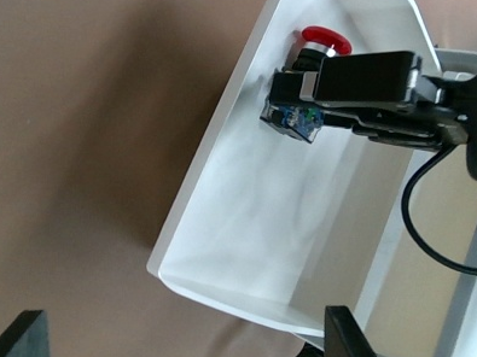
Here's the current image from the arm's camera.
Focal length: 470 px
Report fingertip-to-red cap at (318, 34) range. Round it. Answer in a sentence.
Answer: The red cap at (318, 34) is 0.24 m away.
